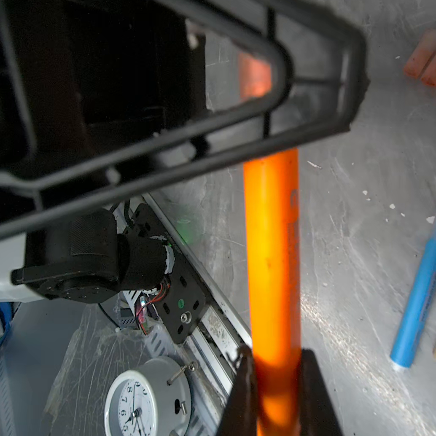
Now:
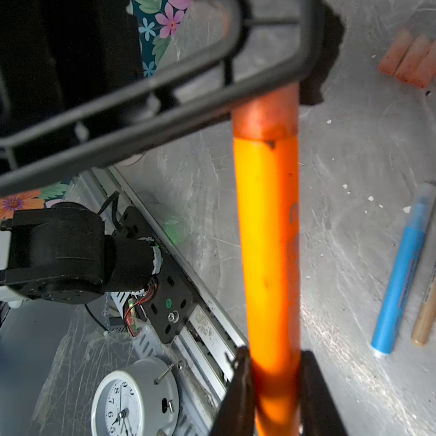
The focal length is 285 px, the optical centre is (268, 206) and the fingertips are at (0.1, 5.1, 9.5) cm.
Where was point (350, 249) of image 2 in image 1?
[369, 258]
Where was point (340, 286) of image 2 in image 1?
[359, 295]
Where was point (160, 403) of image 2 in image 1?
[173, 404]
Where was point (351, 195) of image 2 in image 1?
[372, 202]
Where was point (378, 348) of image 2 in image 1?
[397, 360]
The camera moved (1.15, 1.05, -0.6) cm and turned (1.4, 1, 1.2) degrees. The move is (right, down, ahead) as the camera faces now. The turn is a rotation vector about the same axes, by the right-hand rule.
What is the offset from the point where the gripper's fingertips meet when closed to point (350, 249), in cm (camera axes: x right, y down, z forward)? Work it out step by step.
In image 1: (369, 258)
Lens distortion: small
Corrected for the turn = (369, 258) rotated by (-1.4, -1, -1.2) degrees = (365, 263)
Shift in x = 365 − 350 = 15 px
Pixels from centre = 365 − 268 = 97 px
Depth = (focal length × move right − pixels from centre × move ahead) ÷ shift = (285 × 1.15 − 97 × (-0.6)) ÷ 15 = (327.75 − (-58.2)) ÷ 15 = 385.95 ÷ 15 = 25.7 cm
Right of the camera ≈ 7.4 cm
Down from the camera ≈ 3.7 cm
Offset = (right, down, depth) − fingertips = (7.4, 3.7, 25.7) − (0.1, 5.1, 9.5) = (7.3, -1.4, 16.2) cm
Would closing now pinch that exact spot? no
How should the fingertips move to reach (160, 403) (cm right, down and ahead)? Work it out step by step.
In image 1: (173, 404)
Lens distortion: small
Corrected for the turn = (173, 404) rotated by (-1.4, -1, -1.2) degrees = (170, 418)
Shift in y = 418 − 403 = 15 px
Pixels from centre = 418 − 206 = 212 px
Depth = (focal length × move down − pixels from centre × move ahead) ÷ shift = (285 × 1.05 − 212 × (-0.6)) ÷ 15 = (299.25 − (-127.2)) ÷ 15 = 426.45 ÷ 15 = 28.4 cm
Right of the camera ≈ -10.9 cm
Down from the camera ≈ 18.5 cm
Offset = (right, down, depth) − fingertips = (-10.9, 18.5, 28.4) − (0.1, 5.1, 9.5) = (-11.0, 13.4, 18.9) cm
Would closing now pinch that exact spot? no
